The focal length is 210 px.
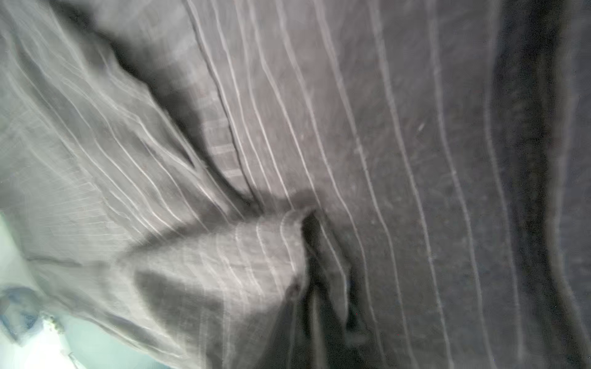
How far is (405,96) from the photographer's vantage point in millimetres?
63

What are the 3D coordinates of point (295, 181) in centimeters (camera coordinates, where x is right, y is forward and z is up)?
(-0.1, 9.6, -0.1)

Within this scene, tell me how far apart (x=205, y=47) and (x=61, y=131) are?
0.156m

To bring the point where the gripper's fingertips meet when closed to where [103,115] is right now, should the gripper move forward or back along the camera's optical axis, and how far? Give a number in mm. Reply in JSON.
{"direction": "forward", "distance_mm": 33}

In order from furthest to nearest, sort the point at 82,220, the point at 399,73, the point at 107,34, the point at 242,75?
1. the point at 82,220
2. the point at 107,34
3. the point at 242,75
4. the point at 399,73

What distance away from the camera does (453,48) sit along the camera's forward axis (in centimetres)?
5.5

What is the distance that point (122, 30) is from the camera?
0.335 feet

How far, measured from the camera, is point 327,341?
6.3 centimetres

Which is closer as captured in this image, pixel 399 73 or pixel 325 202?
pixel 399 73

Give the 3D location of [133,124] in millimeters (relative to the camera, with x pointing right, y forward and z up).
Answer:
(-93, 116, 29)

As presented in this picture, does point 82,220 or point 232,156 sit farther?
point 82,220

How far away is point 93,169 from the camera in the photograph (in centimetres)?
15.4

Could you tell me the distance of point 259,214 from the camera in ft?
0.368

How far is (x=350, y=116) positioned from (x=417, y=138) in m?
0.022

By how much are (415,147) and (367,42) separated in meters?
0.034

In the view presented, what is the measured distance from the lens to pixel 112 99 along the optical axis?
114mm

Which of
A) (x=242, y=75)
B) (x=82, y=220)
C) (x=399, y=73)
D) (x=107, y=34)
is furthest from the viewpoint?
(x=82, y=220)

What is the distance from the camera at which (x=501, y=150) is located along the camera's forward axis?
59 millimetres

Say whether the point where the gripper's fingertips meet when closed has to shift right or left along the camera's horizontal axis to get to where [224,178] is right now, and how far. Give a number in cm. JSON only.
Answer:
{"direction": "left", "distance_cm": 3.9}

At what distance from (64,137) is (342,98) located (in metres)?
0.212

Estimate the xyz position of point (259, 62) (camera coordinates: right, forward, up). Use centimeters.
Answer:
(-1.5, 7.9, 4.2)

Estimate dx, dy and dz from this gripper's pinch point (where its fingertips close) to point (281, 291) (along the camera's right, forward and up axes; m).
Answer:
(-0.008, 0.018, -0.006)

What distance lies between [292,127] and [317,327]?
6.8cm

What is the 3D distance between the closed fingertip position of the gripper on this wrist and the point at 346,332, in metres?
0.037

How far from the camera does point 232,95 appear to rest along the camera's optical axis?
0.089 meters

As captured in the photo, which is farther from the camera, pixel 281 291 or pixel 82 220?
pixel 82 220
